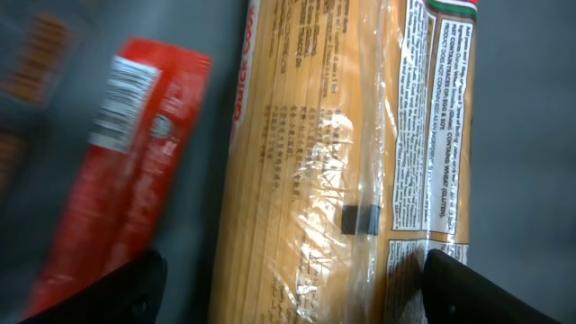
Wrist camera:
Tell me the up/down offset of the barcode at column 132, row 76 relative to the end effector's line of sight in the wrist image. Round it. -> 5 centimeters up
is the barcode at column 132, row 76 more right than the gripper fingers -> no
how far ahead of the gripper tips is the barcode at column 132, row 76 along its axis
Round it. -> approximately 3 centimeters
